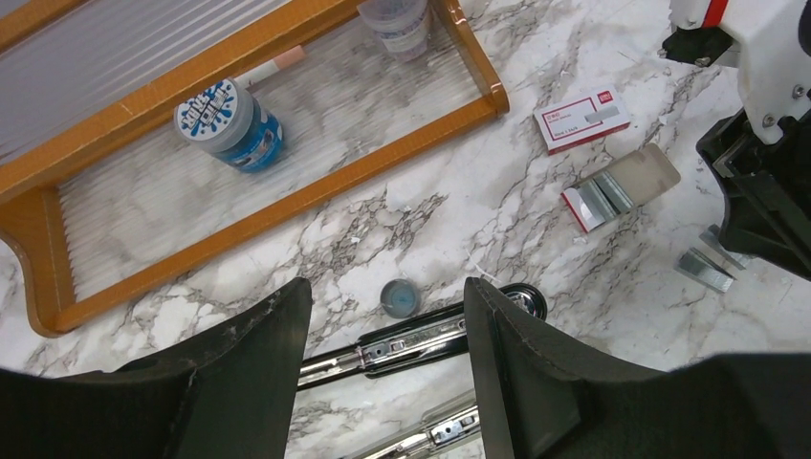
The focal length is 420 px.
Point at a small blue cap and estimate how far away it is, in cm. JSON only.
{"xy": [399, 297], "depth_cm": 34.1}
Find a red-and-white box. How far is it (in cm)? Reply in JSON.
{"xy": [581, 120], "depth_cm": 34.3}
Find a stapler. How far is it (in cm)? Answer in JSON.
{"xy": [421, 338], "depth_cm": 32.1}
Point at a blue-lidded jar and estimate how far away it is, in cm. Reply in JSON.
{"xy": [229, 124], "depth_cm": 33.0}
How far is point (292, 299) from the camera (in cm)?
12.0
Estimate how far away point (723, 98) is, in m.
0.331
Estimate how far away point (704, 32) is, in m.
0.186
